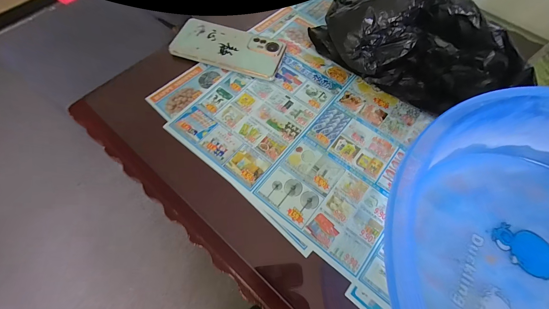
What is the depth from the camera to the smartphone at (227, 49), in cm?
38.5
